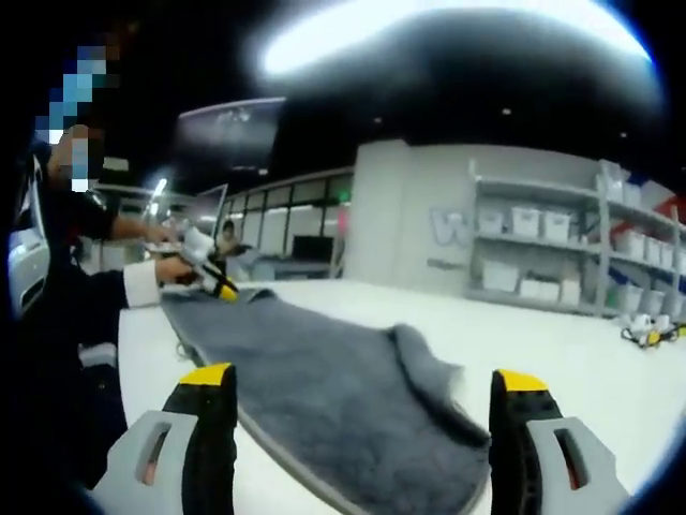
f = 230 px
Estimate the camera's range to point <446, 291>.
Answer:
2.617 m
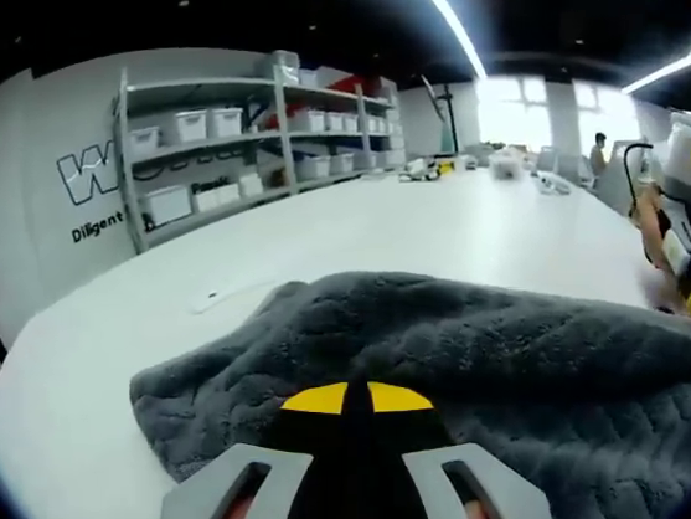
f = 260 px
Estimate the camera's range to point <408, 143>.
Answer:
5.288 m
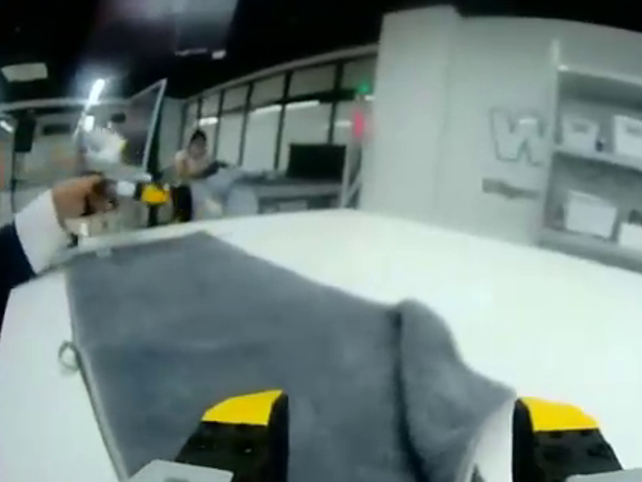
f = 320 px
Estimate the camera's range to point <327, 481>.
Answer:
0.147 m
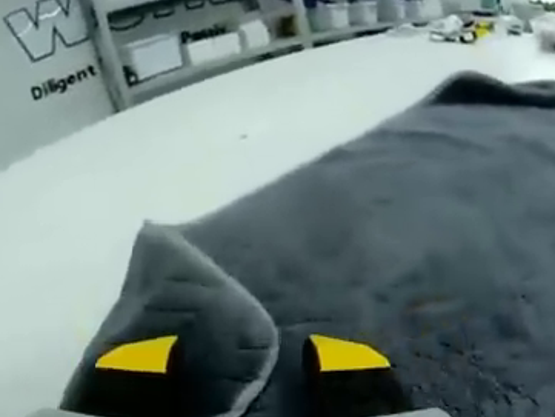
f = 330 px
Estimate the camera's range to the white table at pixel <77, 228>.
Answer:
0.278 m
